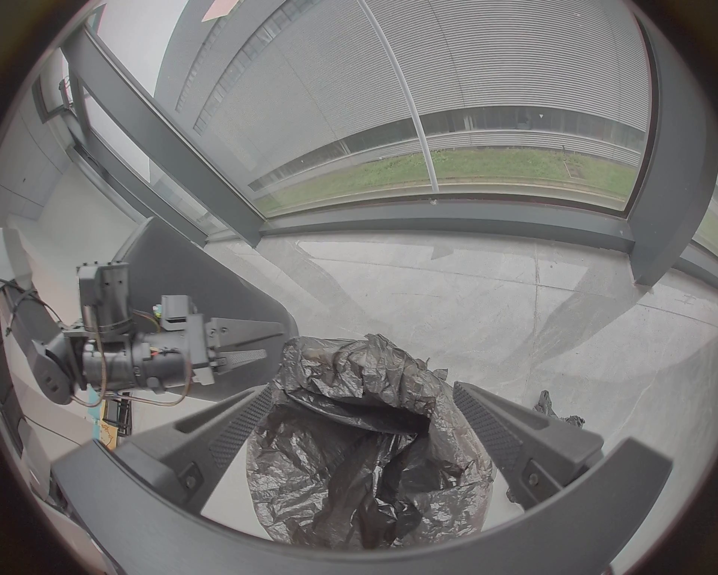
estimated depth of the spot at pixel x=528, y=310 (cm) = 30
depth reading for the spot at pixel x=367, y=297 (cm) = 49
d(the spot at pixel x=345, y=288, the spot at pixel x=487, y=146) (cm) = 48
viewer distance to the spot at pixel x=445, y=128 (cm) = 30
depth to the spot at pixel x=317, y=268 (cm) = 63
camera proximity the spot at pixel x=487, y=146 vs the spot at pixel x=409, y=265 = spot at pixel x=487, y=146
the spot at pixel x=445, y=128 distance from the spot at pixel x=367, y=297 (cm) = 42
